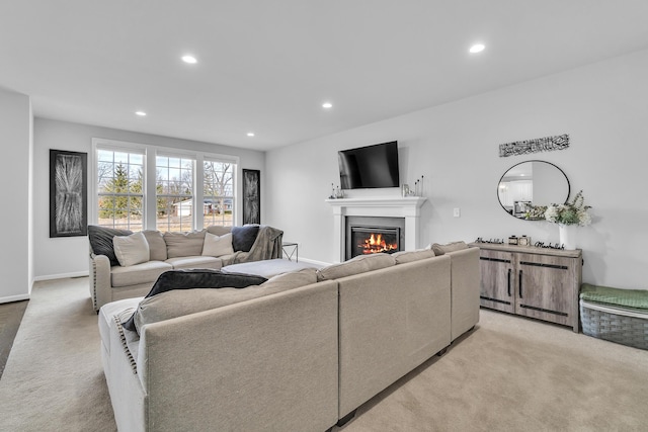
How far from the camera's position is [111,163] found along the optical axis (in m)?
5.61

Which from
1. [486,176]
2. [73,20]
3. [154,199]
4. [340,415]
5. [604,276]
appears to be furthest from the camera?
[154,199]

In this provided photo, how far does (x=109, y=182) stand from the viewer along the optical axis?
559cm

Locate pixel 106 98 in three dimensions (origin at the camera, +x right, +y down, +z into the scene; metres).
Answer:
(-2.84, -1.53, 4.00)

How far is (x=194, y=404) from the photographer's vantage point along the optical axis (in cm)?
111

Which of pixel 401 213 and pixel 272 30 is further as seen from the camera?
pixel 401 213

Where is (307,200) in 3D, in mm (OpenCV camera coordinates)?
(-355, -322, 6504)

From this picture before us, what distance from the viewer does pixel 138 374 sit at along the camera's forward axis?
1.12 metres

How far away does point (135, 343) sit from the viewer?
1.34 metres

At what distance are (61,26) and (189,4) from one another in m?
1.16

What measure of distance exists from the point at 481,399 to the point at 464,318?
909 mm

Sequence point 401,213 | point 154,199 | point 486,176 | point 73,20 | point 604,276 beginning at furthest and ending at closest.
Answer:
point 154,199 → point 401,213 → point 486,176 → point 604,276 → point 73,20

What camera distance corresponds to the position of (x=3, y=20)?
2330 millimetres

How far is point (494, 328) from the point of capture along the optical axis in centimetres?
301

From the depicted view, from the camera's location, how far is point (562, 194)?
3295mm

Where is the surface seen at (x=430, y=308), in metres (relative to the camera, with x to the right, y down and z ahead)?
(0.79, 0.68, 2.26)

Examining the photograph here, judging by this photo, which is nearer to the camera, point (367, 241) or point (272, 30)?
point (272, 30)

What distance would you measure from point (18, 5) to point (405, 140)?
14.0 feet

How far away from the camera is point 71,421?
5.58 ft

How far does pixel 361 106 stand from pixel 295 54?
168cm

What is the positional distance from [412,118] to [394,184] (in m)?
1.02

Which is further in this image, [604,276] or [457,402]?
[604,276]

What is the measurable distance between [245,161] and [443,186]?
4.79 m
